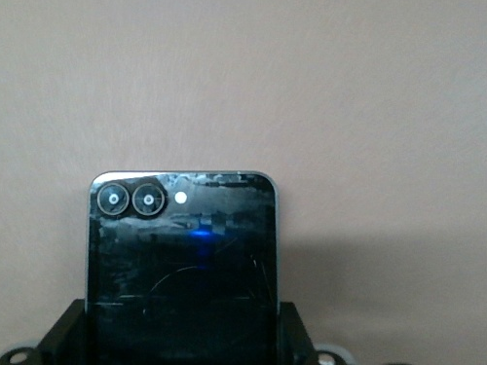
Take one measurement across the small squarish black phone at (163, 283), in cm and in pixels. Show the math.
True size ≈ 7.2 cm
Opposite edges: (87, 283), (277, 283)
Size in pixels = 277 − 87 = 190 px
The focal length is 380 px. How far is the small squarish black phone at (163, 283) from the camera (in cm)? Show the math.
Depth = focal length × true size / size in pixels = 380 × 7.2 / 190 = 14.4 cm
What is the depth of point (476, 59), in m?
0.169
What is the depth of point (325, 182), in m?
0.168
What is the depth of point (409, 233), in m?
0.166
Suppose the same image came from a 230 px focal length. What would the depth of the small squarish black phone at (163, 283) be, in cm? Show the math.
Depth = focal length × true size / size in pixels = 230 × 7.2 / 190 = 8.7 cm
